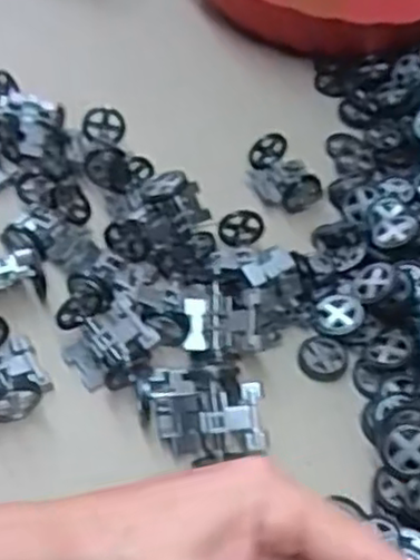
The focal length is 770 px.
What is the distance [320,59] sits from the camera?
0.597 meters

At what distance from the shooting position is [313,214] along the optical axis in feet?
1.631

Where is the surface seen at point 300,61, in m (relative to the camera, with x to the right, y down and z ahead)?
(0.069, -0.164, 0.599)

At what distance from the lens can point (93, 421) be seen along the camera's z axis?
37.9 centimetres

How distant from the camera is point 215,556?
0.220 m

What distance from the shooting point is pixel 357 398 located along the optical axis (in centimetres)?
40.6

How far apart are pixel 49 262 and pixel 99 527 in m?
0.232

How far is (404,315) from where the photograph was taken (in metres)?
0.425

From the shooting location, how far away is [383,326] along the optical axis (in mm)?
425

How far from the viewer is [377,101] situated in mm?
565

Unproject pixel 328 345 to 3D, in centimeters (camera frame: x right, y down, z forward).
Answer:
(6.5, 3.7, 42.1)

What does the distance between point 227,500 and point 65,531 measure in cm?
4.9

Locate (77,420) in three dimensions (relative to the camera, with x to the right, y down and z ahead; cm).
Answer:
(-6.6, 7.1, 38.0)

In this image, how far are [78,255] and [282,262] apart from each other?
0.377 ft

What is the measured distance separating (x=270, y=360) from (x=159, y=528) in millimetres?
193

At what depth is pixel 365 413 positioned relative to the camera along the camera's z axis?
1.289 ft
